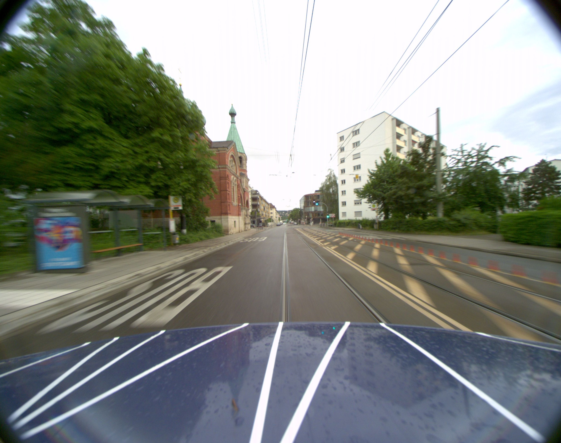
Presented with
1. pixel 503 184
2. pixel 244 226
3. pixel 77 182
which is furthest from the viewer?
pixel 244 226

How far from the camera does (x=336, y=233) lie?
2478 cm

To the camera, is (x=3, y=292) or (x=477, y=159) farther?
(x=477, y=159)

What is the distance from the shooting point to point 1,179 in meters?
7.49

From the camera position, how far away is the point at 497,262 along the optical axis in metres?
7.30

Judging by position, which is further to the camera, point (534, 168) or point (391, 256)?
point (534, 168)

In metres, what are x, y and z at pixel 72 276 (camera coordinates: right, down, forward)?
(-6.38, 1.60, 6.01)

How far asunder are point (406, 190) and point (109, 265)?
69.6 feet

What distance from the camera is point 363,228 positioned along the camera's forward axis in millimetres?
29567

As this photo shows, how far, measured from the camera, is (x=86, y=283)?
5.65 meters

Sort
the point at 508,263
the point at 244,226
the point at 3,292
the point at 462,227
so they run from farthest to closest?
the point at 244,226 > the point at 462,227 > the point at 508,263 > the point at 3,292

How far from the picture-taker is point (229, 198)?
26.3 m

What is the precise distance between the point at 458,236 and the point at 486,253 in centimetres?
862

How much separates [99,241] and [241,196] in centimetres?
2648

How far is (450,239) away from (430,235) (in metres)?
3.20

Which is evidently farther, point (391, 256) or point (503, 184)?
point (503, 184)

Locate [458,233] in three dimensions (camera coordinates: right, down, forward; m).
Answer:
(14.96, 0.83, 16.65)

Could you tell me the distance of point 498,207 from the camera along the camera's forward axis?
21638 millimetres

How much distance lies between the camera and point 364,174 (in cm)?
4567

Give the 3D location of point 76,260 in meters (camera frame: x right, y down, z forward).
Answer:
(-6.28, 1.12, 6.04)

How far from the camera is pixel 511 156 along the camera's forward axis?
20725 mm

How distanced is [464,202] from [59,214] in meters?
32.2

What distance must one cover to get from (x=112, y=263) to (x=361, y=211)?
153ft
